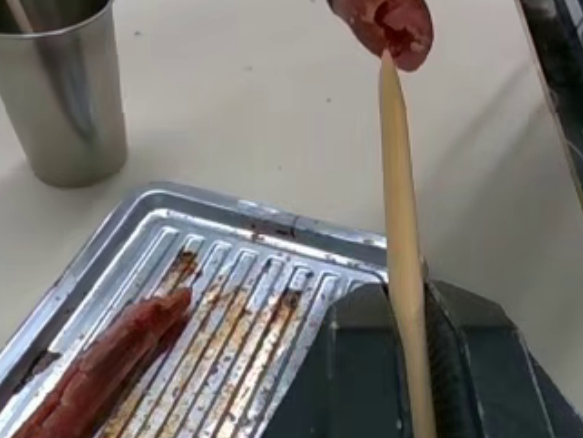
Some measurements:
the wooden skewer at pixel column 400, row 277 depth estimate = 9.4 cm
depth at the spot at pixel column 167, row 148 = 37.9 cm
point-to-point distance the wooden skewer at pixel column 400, row 277–the spot at pixel column 148, row 289 = 22.2 cm
farther object (the spot at pixel column 527, row 151 | the spot at pixel column 148, row 289) = The spot at pixel column 527, row 151
d(the spot at pixel column 48, row 273, the spot at pixel column 167, row 148) = 9.8 cm
